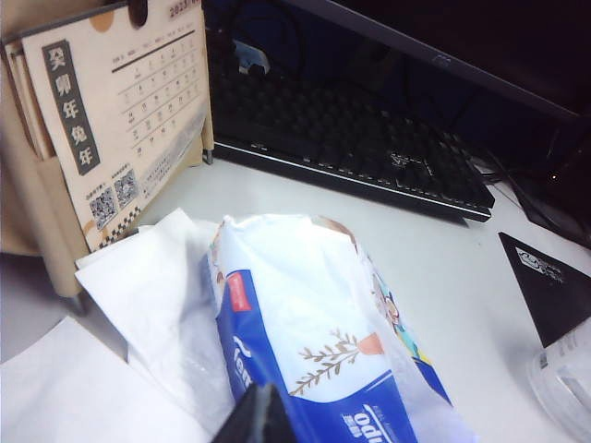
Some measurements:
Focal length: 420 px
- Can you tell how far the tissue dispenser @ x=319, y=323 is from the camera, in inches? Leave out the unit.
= 8.5
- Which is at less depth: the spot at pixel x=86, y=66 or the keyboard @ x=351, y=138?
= spot at pixel x=86, y=66
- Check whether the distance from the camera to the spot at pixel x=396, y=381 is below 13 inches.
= yep
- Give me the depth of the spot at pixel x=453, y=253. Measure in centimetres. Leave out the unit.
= 46.3
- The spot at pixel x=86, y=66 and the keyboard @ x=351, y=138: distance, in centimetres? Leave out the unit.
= 29.9
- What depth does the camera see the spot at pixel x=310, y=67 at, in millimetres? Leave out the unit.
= 584
